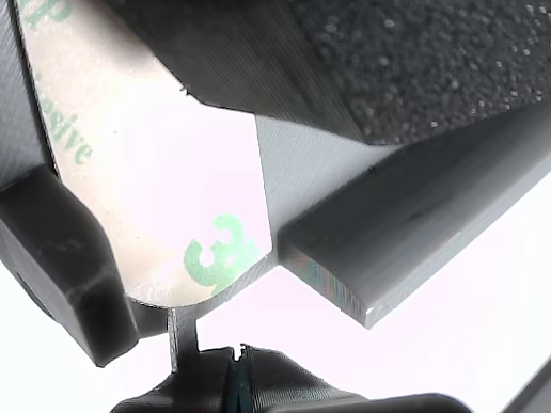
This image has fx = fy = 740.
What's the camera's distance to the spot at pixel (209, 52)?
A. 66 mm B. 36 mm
A
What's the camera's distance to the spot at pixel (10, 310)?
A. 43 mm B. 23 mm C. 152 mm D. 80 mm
C
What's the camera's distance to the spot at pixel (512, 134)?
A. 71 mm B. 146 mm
B
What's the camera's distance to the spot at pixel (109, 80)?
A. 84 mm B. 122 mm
A
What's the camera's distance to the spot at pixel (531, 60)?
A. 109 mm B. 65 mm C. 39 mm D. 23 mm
B
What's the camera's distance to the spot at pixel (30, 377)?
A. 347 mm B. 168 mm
B
